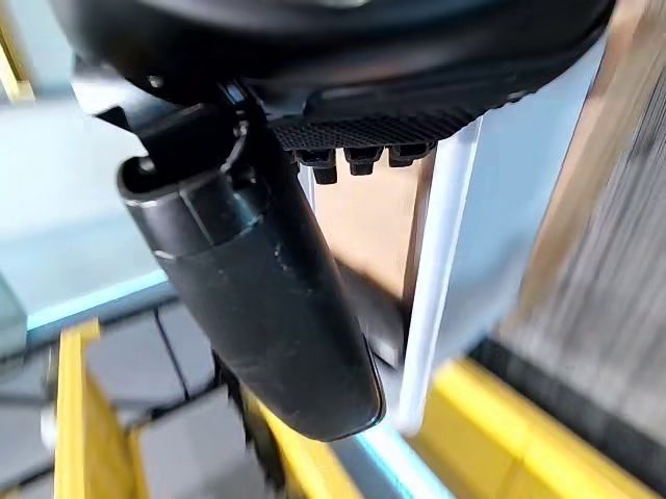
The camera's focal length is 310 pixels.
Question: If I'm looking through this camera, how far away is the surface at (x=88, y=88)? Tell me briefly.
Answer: 49 millimeters, roughly.

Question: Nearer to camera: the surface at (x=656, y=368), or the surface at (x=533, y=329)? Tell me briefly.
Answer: Closer: the surface at (x=656, y=368)

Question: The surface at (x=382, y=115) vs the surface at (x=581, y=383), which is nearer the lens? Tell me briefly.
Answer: The surface at (x=382, y=115), I think.

